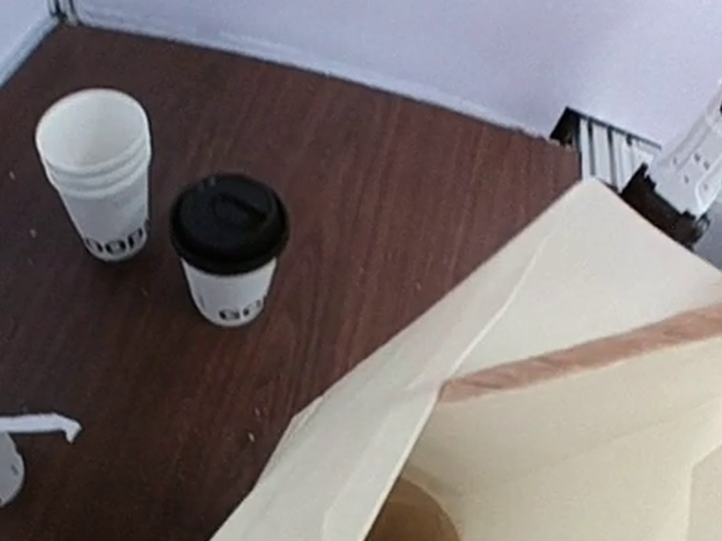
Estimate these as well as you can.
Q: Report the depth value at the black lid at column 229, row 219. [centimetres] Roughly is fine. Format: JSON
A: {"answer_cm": 44}
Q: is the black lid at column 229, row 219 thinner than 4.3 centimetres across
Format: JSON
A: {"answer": false}
